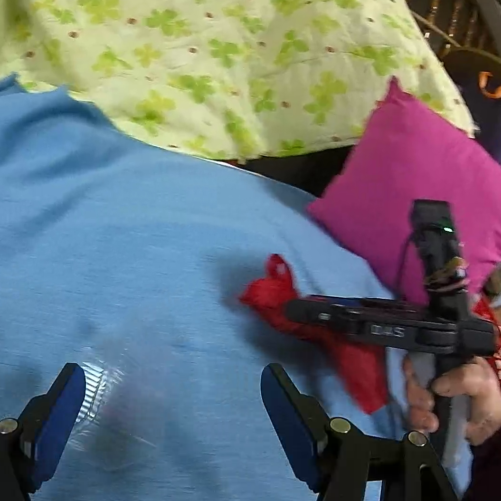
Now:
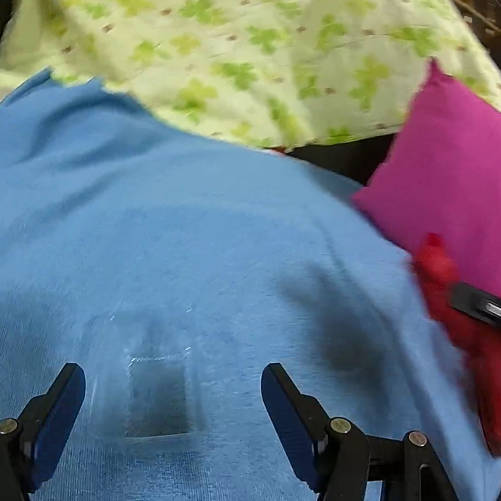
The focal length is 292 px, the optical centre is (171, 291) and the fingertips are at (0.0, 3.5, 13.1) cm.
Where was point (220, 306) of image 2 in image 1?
[195, 317]
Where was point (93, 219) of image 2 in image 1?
[65, 232]
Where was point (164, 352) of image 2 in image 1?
[144, 361]
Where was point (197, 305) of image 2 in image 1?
[174, 316]
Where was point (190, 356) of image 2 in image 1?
[170, 366]
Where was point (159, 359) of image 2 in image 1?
[139, 368]
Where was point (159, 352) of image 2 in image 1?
[139, 361]
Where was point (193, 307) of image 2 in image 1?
[170, 318]
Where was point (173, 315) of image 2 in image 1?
[151, 325]
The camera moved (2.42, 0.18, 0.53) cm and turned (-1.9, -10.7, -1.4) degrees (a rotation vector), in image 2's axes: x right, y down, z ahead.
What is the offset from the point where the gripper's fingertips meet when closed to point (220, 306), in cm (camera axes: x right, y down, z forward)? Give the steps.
Same point in image 1: (195, 317)
Lens distortion: small
Corrected for the turn = (195, 317) rotated by (1.9, 10.7, 1.4) degrees = (251, 309)
Disparity in x = 251 − 220 = 31 px
Pixels from centre = 251 − 171 = 80 px
Depth = (focal length × move right − pixels from centre × move ahead) / disparity = (292 × 2.42 − 80 × 0.53) / 31 = (706.64 − 42.4) / 31 = 664.24 / 31 = 21.4 cm
Right of the camera = (x − centre x) × depth / focal length = (220 − 171) × 21.4 / 292 = 3.6 cm
Down from the camera = (y − centre y) × depth / focal length = (306 − 291) × 21.4 / 292 = 1.1 cm
From the fingertips = (right, down, depth) − fingertips = (3.6, 1.1, 21.4) − (0.0, 3.5, 13.1) = (3.6, -2.4, 8.3) cm
If I closed now, would that point be between the fingertips? no
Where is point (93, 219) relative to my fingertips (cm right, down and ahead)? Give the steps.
Same point in image 1: (65, 232)
Lens distortion: too large to triangulate
Depth by eye ≈ 26.7 cm
Right of the camera ≈ -7.5 cm
Down from the camera ≈ -6.9 cm
From the fingertips = (right, down, depth) − fingertips = (-7.5, -6.9, 26.7) − (0.0, 3.5, 13.1) = (-7.5, -10.4, 13.6) cm
If I closed now, would that point be between the fingertips? no
